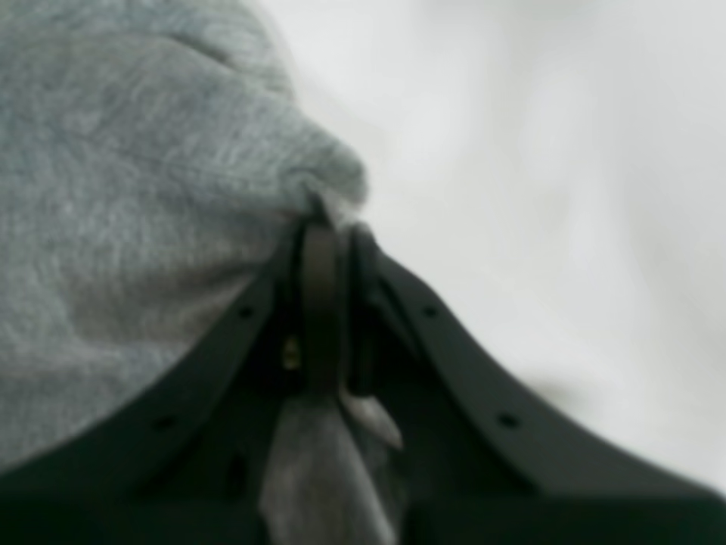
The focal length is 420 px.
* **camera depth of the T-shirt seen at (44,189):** 113 mm
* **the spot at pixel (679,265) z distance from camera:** 121 mm
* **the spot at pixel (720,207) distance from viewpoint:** 120 mm
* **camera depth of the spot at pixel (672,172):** 120 mm
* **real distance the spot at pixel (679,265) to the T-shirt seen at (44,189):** 181 mm
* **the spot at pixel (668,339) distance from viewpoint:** 122 mm
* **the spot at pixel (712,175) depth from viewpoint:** 120 mm
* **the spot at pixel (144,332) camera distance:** 118 mm
